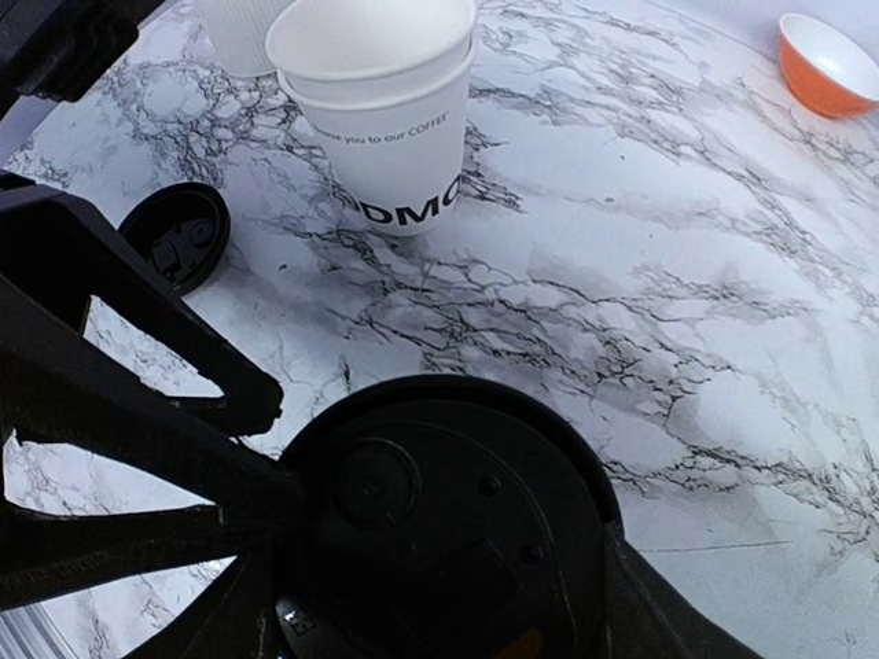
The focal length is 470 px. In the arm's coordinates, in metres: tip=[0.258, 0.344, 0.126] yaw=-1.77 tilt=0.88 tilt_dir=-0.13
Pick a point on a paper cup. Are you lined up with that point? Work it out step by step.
Paper cup: at (344, 51)
Where the gripper would land if lowered vertically: (433, 565)
Error right in the picture ≈ -0.038 m
Error up in the picture ≈ 0.192 m
Picture right, in the arm's axes = (cos(yaw), sin(yaw)) = (cos(-1.77), sin(-1.77)) = (-0.198, -0.980)
Picture up, in the arm's axes = (-sin(yaw), cos(yaw)) = (0.980, -0.198)
Move = error right × picture right + error up × picture up = -0.038 × (-0.198, -0.980) + 0.192 × (0.980, -0.198) = (0.196, -0.001) m
New position = tip + move = (0.258, 0.344) + (0.196, -0.001) = (0.454, 0.343) m
Length of the move = √(0.196² + (-0.001)²) = 0.196 m
Lined up (within 0.02 m)? 0.196 ≥ 0.02, so no
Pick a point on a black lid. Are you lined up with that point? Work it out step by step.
Black lid: at (179, 227)
Where the gripper would land if lowered vertically: (433, 565)
Error right in the picture ≈ -0.180 m
Error up in the picture ≈ 0.188 m
Picture right, in the arm's axes = (cos(yaw), sin(yaw)) = (cos(-1.77), sin(-1.77)) = (-0.198, -0.980)
Picture up, in the arm's axes = (-sin(yaw), cos(yaw)) = (0.980, -0.198)
Move = error right × picture right + error up × picture up = -0.180 × (-0.198, -0.980) + 0.188 × (0.980, -0.198) = (0.220, 0.139) m
New position = tip + move = (0.258, 0.344) + (0.220, 0.139) = (0.478, 0.483) m
Length of the move = √(0.220² + 0.139²) = 0.260 m
Lined up (within 0.02 m)? 0.260 ≥ 0.02, so no
